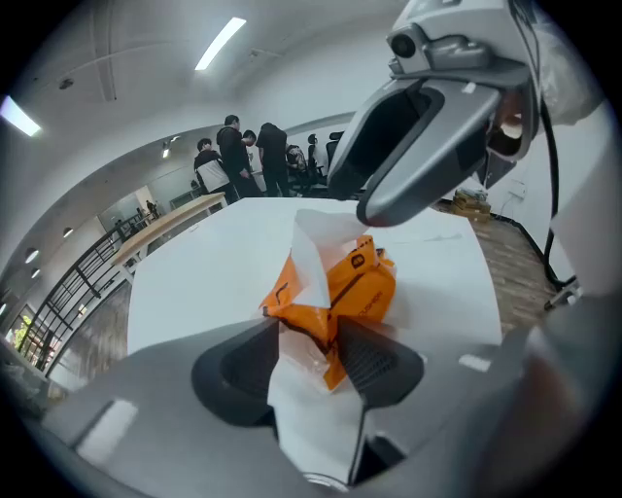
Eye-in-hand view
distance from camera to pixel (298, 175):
228.4 centimeters
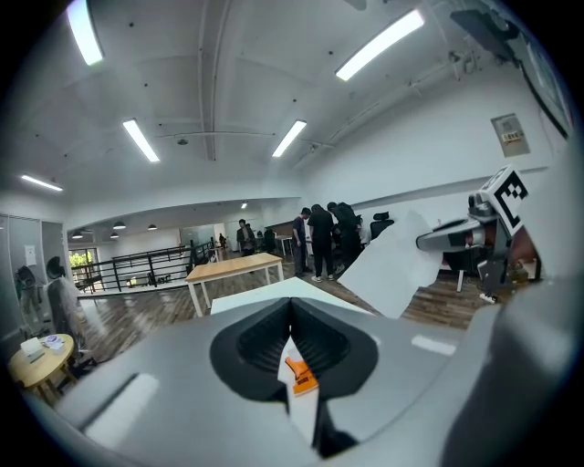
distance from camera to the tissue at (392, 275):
18.1 centimeters
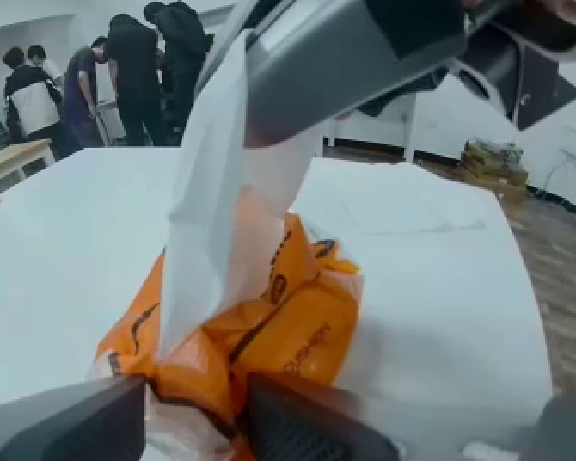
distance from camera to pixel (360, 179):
33.3 centimeters
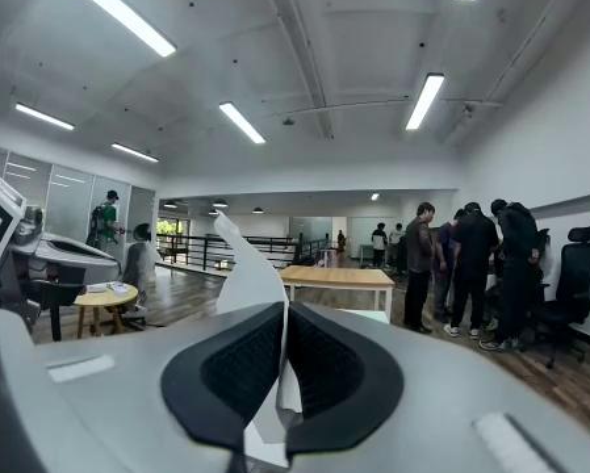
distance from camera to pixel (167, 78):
206.0 centimeters
